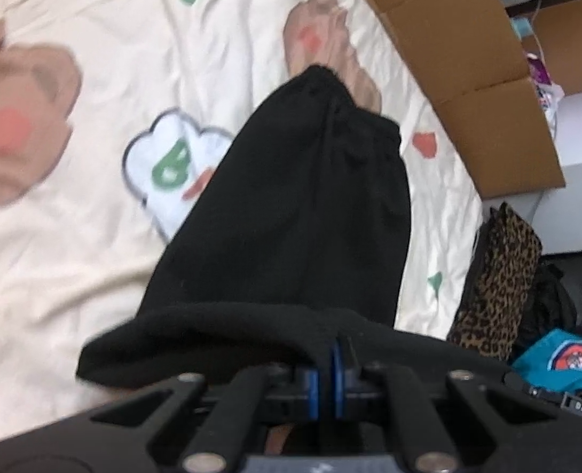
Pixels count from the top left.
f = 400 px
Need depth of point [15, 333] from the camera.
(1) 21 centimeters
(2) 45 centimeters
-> 1
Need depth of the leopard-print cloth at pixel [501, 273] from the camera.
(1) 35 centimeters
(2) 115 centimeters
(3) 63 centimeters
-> 3
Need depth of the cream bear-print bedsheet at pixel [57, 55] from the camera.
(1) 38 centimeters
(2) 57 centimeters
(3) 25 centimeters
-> 3
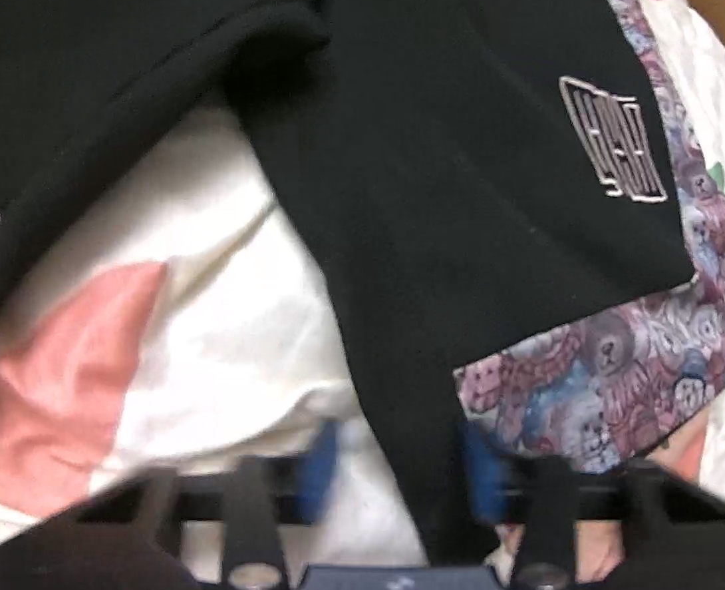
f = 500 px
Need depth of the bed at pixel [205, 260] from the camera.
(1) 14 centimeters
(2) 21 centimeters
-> 1
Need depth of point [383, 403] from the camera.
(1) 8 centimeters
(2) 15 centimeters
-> 2
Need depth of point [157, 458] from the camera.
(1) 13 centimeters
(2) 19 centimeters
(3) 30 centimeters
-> 1
